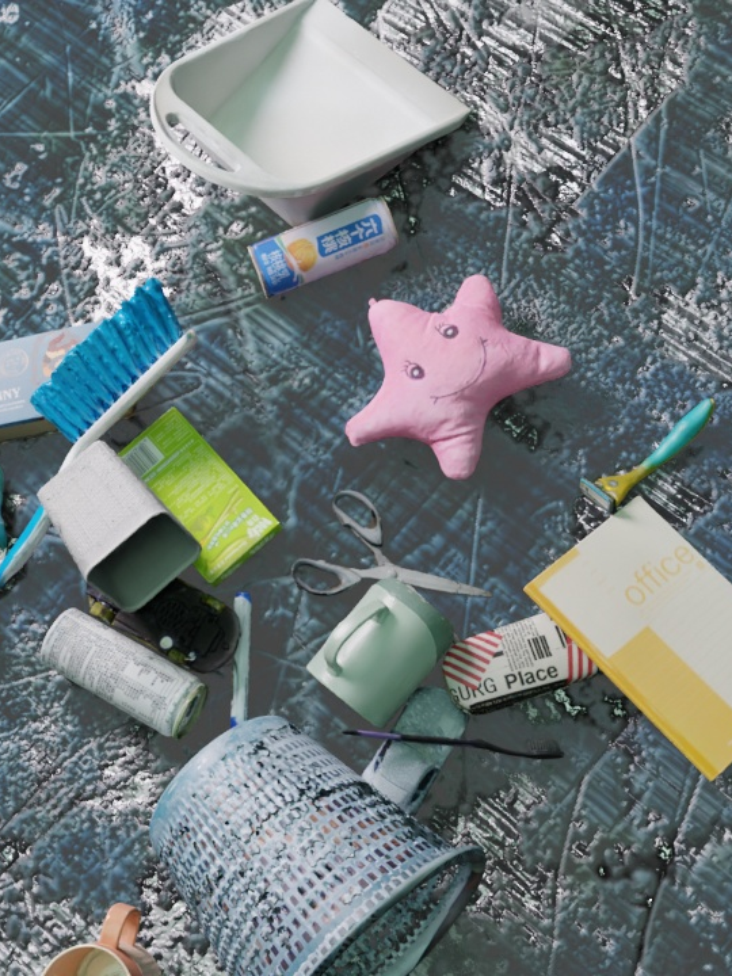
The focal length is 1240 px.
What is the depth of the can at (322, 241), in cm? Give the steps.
Opposite edges: (257, 273), (393, 219)
Real span ≈ 13.9 cm
Span in pixels = √((393 - 257)² + (273 - 219)²) = 146 px
Depth = focal length × real span / span in pixels = 1240 × 13.9 / 146 = 118.1 cm
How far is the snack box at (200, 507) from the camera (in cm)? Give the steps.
Opposite edges: (141, 432), (249, 558)
Real span ≈ 15.3 cm
Span in pixels = √((249 - 141)² + (558 - 432)²) = 166 px
Depth = focal length × real span / span in pixels = 1240 × 15.3 / 166 = 114.3 cm
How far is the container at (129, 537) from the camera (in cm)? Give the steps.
Opposite edges: (61, 469), (166, 586)
Real span ≈ 13.8 cm
Span in pixels = √((166 - 61)² + (586 - 469)²) = 157 px
Depth = focal length × real span / span in pixels = 1240 × 13.8 / 157 = 109.0 cm
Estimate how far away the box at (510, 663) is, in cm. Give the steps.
Opposite edges: (447, 689), (577, 645)
Real span ≈ 11.5 cm
Span in pixels = √((577 - 447)² + (689 - 645)²) = 137 px
Depth = focal length × real span / span in pixels = 1240 × 11.5 / 137 = 104.1 cm
